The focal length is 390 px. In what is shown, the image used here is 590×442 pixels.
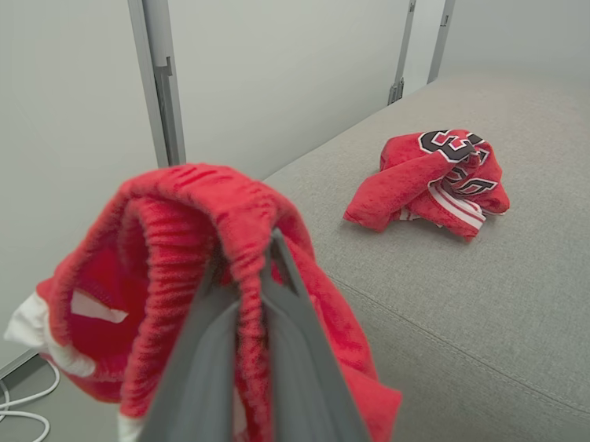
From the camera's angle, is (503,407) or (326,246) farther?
(326,246)

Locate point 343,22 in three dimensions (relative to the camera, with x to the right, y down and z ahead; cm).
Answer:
(13.7, -55.8, 106.8)

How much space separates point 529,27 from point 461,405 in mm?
1237

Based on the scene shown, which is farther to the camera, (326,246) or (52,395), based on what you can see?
(52,395)

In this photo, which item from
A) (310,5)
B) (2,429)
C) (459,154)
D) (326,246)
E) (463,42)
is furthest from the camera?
(463,42)

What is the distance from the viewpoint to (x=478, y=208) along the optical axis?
468 mm

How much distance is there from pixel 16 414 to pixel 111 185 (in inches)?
17.08

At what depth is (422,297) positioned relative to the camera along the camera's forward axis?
42.2cm

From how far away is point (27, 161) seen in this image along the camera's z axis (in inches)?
20.72

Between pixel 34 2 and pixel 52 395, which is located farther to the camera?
pixel 52 395

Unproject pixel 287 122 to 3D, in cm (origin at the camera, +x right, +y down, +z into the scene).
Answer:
(-2.1, -26.9, 103.6)

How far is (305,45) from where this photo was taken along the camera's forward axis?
96.7cm

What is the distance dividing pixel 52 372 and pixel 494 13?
1.533 m

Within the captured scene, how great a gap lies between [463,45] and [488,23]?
0.316 feet

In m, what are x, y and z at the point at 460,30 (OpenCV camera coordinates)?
(0.555, -0.641, 1.303)

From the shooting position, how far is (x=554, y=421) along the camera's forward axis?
1.144 feet

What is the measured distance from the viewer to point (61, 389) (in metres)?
0.670

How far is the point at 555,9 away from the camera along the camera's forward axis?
112.3 cm

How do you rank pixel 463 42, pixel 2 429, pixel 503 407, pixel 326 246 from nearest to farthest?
pixel 503 407
pixel 326 246
pixel 2 429
pixel 463 42

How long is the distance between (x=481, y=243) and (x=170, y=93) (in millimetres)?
568

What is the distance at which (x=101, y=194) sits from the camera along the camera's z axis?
0.650 m

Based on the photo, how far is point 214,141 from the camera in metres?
0.839

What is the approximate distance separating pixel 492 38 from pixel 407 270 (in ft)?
3.800
